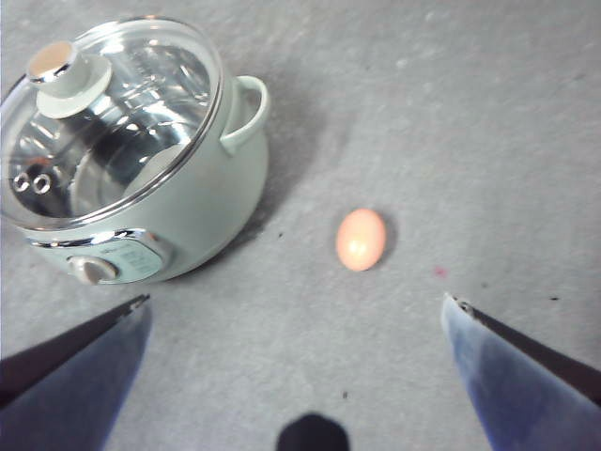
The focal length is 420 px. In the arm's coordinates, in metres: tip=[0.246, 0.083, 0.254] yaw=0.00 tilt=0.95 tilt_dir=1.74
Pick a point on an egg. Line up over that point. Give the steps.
Egg: pixel (362, 230)
Where the gripper would land: (374, 418)
Error right in the picture ~ 0.004 m
Error up in the picture ~ 0.145 m
Picture right, in the arm's axes = (cos(yaw), sin(yaw)) = (cos(0.00), sin(0.00)) = (1.000, 0.000)
Picture up, in the arm's axes = (-sin(yaw), cos(yaw)) = (0.000, 1.000)
Move = error right * picture right + error up * picture up = 0.004 * (1.000, 0.000) + 0.145 * (0.000, 1.000) = (0.004, 0.145) m
Target = tip + move = (0.246, 0.083) + (0.004, 0.145) = (0.250, 0.228) m
Length of the move = sqrt(0.004**2 + 0.145**2) = 0.145 m
Lined up to begin with (within 0.02 m)? 0.145 >= 0.02, so no
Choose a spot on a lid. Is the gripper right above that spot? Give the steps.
Lid: pixel (111, 108)
Where the gripper would land: (374, 418)
Error right in the picture ~ -0.249 m
Error up in the picture ~ 0.295 m
Picture right, in the arm's axes = (cos(yaw), sin(yaw)) = (cos(0.00), sin(0.00)) = (1.000, 0.000)
Picture up, in the arm's axes = (-sin(yaw), cos(yaw)) = (0.000, 1.000)
Move = error right * picture right + error up * picture up = -0.249 * (1.000, 0.000) + 0.295 * (0.000, 1.000) = (-0.249, 0.295) m
Target = tip + move = (0.246, 0.083) + (-0.249, 0.295) = (-0.003, 0.378) m
Length of the move = sqrt((-0.249)**2 + 0.295**2) = 0.386 m
Lined up (within 0.02 m)? 0.386 >= 0.02, so no
